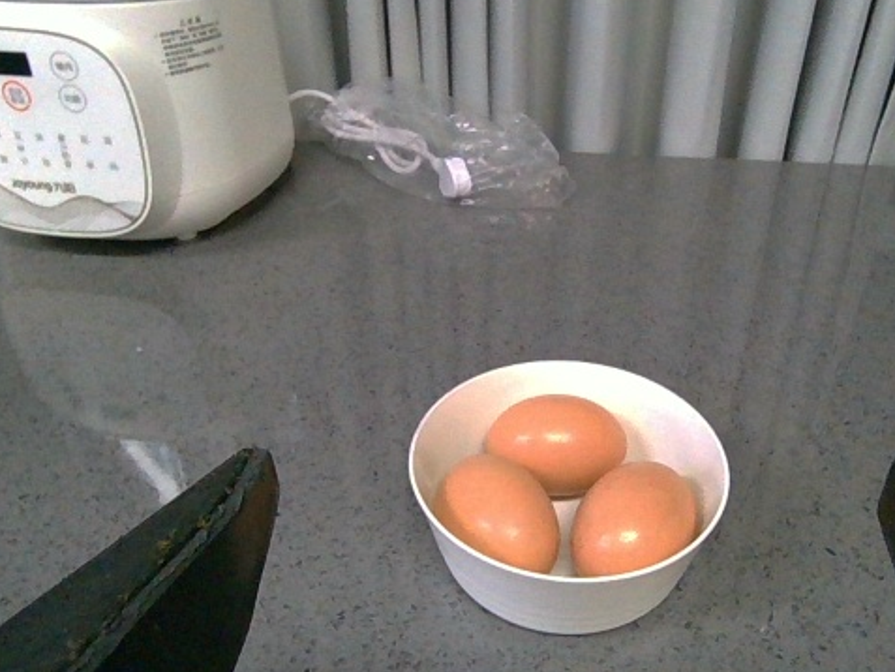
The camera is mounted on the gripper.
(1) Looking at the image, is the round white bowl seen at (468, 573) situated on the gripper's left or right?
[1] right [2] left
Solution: 2
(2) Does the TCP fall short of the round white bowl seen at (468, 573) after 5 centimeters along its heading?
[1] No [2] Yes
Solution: 2
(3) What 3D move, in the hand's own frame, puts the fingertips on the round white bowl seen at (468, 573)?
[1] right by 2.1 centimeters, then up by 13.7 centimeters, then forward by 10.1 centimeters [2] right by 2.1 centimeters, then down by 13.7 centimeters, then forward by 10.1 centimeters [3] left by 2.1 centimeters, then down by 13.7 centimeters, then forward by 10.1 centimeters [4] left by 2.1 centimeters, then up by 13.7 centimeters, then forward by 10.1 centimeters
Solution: 3
